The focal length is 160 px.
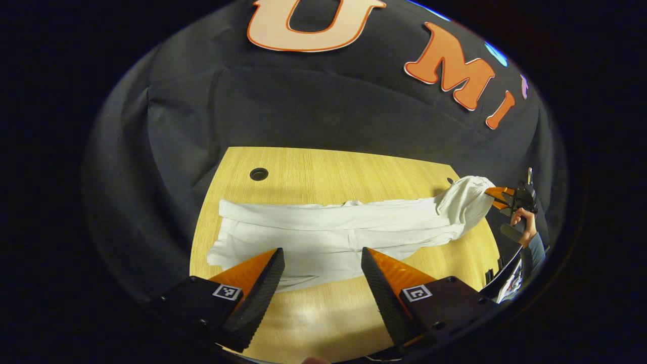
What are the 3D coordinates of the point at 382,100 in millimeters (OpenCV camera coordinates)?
(174, -279, 384)

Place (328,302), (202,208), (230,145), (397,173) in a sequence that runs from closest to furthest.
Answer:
(328,302) < (202,208) < (230,145) < (397,173)

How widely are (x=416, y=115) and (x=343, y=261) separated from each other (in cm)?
53.2

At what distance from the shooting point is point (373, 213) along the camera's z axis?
0.42 metres

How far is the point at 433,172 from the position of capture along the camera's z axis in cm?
68.8

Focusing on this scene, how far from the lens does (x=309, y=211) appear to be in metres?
0.39

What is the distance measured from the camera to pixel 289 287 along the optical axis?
0.810 ft

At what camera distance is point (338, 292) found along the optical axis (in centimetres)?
25.3

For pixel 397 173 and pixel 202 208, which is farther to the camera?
pixel 397 173

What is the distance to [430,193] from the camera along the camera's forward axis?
556 mm

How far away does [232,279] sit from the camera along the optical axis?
0.08m

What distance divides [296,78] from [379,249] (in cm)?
52.0

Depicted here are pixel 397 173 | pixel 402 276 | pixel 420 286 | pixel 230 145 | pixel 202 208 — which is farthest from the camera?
pixel 397 173

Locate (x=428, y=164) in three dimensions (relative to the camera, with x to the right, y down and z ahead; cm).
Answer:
(57.5, -12.9, 73.5)

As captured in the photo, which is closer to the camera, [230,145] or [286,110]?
[286,110]

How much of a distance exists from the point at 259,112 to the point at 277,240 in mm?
410

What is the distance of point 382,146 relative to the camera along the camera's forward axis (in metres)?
0.59

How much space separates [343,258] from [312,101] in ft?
1.50

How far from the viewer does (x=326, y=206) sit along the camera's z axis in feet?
1.38

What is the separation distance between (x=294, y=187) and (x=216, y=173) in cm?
26.0

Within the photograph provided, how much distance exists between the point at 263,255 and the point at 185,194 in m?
0.48

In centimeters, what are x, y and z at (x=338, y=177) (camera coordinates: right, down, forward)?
(5.2, -2.9, 51.9)
